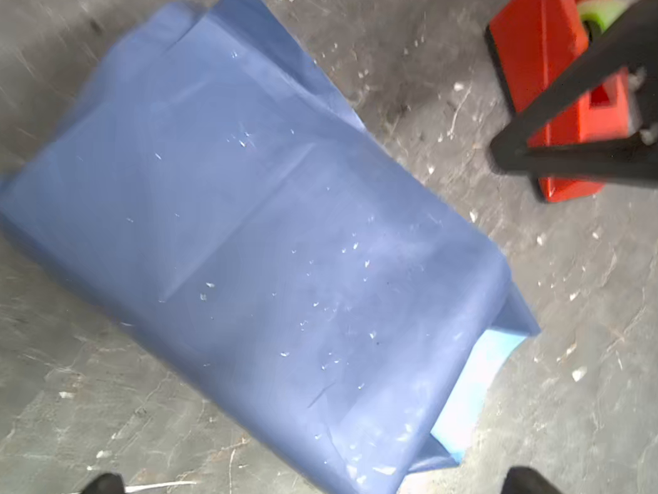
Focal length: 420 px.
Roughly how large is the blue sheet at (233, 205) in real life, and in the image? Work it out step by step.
Real span: about 28.3 cm
Endpoints: (91, 78), (474, 422)
Apparent span = sqrt((474 - 91)^2 + (422 - 78)^2) = 515 px
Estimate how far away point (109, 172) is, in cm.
17.1
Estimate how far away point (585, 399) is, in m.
0.311
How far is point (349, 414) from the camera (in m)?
0.175
